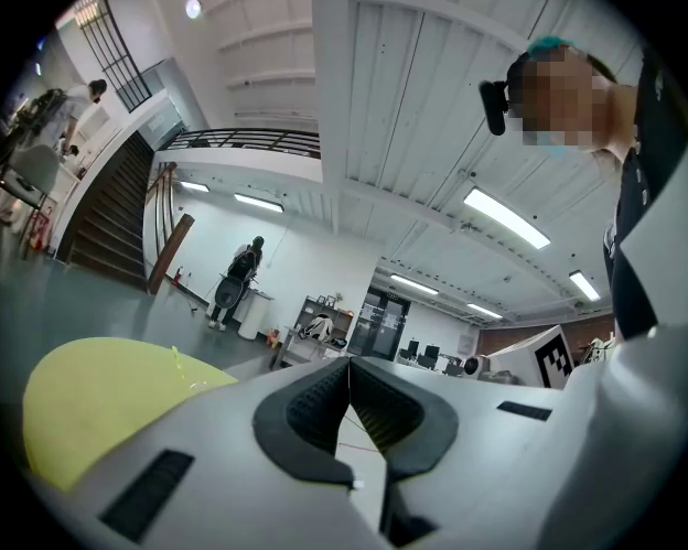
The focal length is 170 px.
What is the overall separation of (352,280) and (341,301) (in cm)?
43.8

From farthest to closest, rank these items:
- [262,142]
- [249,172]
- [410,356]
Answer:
[410,356]
[262,142]
[249,172]

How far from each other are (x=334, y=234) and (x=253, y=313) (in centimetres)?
206.4

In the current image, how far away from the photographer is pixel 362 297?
117.25 inches

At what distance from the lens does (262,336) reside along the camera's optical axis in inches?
106.68

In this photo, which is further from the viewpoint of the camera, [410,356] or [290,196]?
[410,356]

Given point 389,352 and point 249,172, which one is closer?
point 249,172

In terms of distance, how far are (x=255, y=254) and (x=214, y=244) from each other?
1.88m

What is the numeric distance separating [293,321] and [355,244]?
6.080 feet

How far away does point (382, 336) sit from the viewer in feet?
14.82

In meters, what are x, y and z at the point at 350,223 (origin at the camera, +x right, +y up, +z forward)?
(0.113, 0.986, 3.091)

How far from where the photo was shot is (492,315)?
3.73 m

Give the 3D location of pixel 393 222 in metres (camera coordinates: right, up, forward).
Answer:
(0.804, 0.874, 2.619)

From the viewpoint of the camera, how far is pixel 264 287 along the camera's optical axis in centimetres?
292.9

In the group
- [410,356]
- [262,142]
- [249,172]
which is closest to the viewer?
[249,172]

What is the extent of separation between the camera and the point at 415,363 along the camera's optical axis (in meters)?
3.63

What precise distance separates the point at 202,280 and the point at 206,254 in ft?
1.98

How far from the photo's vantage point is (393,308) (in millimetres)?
4700

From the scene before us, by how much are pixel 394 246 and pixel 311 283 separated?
1.78 m

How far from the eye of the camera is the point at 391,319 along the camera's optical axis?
4.62 metres

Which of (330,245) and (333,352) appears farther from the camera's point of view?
(330,245)

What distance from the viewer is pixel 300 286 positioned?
2962 mm

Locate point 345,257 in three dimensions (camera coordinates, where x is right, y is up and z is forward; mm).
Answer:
(31, 337, 3166)
